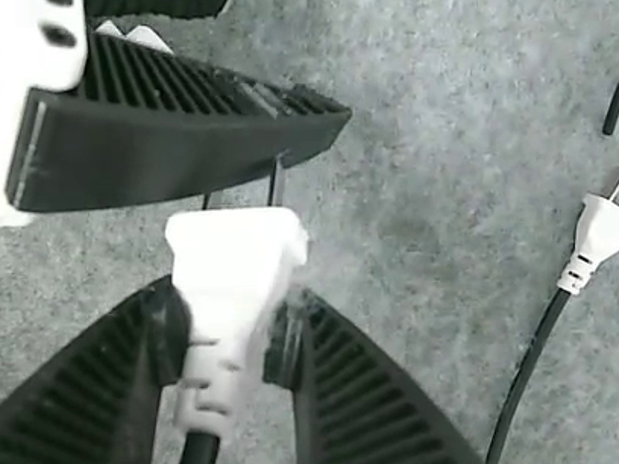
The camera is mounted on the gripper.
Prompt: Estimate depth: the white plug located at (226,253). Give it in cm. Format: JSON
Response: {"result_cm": 12.3}

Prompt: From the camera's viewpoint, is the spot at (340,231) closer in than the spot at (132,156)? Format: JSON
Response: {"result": false}

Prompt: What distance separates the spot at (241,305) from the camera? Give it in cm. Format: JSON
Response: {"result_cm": 12.2}

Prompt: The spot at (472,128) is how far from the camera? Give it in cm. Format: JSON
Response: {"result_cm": 27.4}

